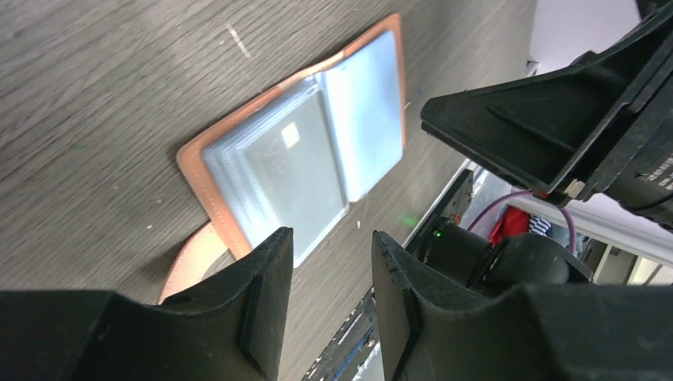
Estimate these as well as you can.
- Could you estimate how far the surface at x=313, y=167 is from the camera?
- around 18.7 cm
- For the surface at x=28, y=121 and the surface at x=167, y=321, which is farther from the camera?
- the surface at x=28, y=121
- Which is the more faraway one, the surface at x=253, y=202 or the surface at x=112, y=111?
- the surface at x=253, y=202
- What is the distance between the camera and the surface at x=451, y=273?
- around 35.9 cm
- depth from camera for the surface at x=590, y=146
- around 17.4 cm
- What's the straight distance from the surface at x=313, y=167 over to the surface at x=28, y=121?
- around 11.8 cm
